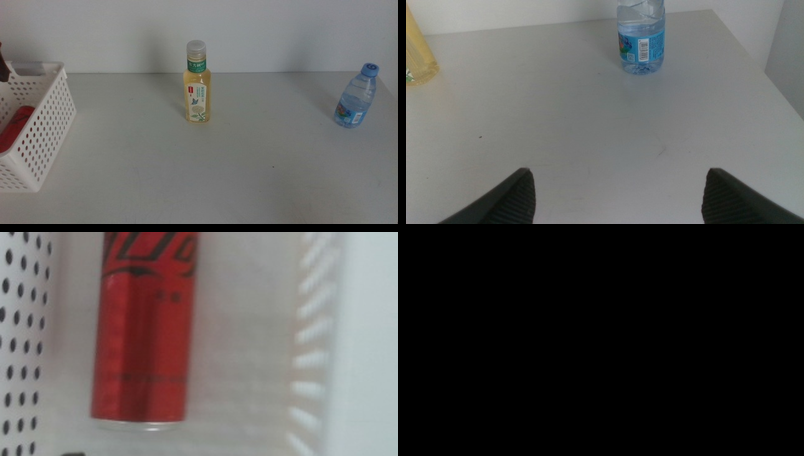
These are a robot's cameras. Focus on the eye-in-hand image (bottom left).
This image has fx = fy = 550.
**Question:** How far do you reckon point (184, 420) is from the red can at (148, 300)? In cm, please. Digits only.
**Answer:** 8.2

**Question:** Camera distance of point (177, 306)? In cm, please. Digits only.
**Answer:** 29.3

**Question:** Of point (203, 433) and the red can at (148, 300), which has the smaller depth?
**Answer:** red can at (148, 300)

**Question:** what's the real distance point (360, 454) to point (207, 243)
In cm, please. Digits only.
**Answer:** 16.0

